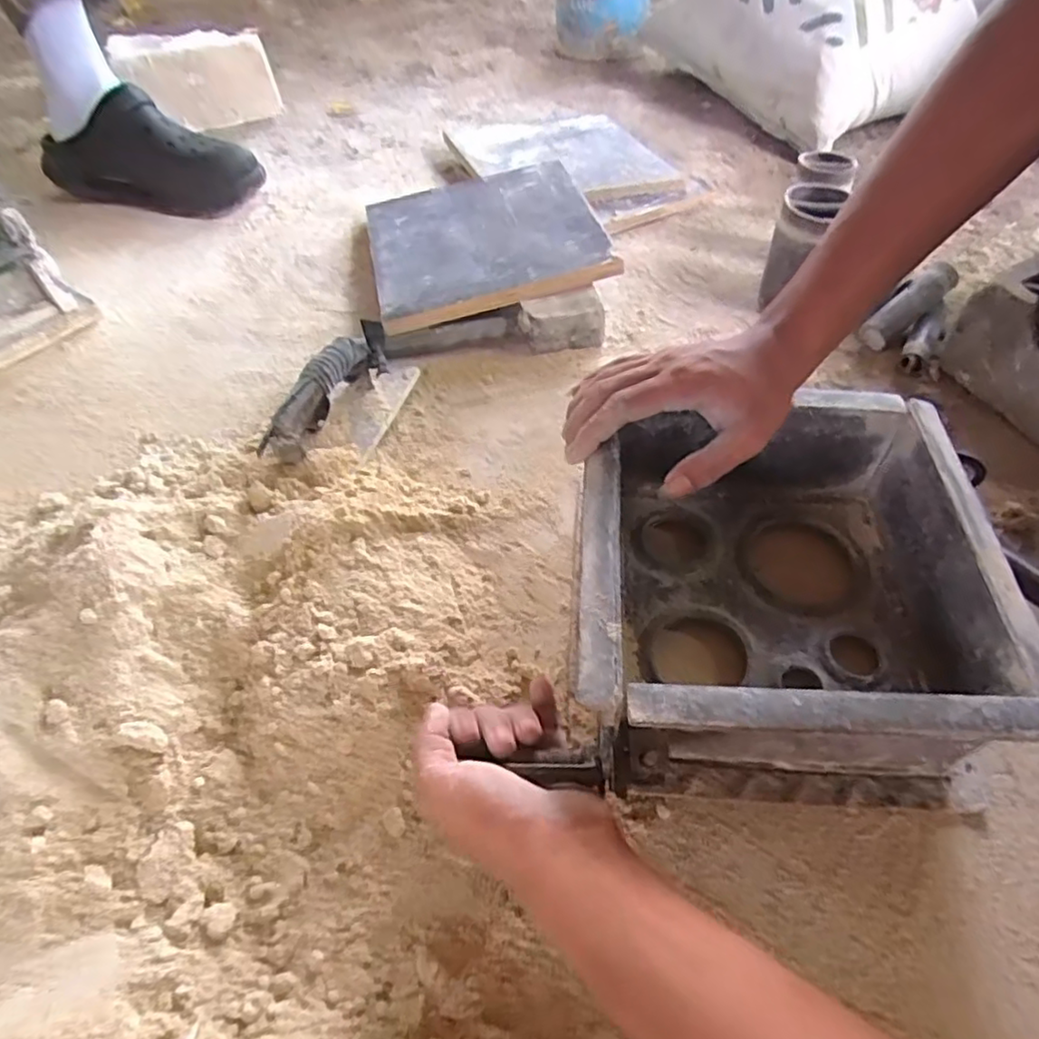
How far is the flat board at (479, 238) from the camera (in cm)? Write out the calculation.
Edges: (373, 277), (598, 220)
Physical span: about 25.0 cm
Apparent span = sqrt((598 - 373)^2 + (277 - 220)^2) = 232 px
Focal length: about 650 px
Depth = focal length * physical span / apparent span = 650 * 25.0 / 232 = 70.0 cm
